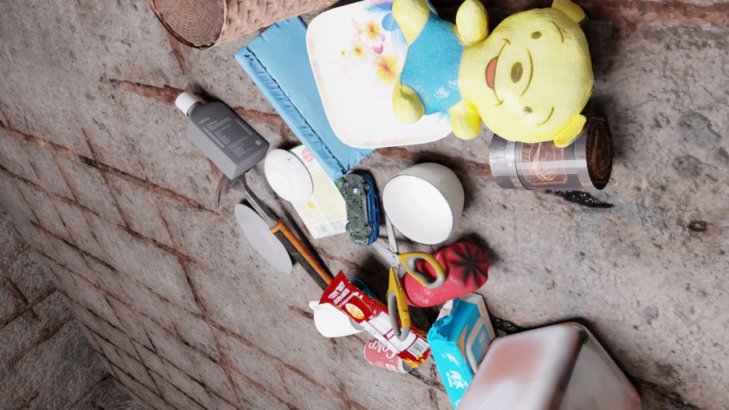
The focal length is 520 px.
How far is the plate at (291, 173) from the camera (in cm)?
88.9
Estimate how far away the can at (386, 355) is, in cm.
103.3
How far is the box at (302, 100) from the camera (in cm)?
77.3
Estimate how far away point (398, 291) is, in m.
0.792
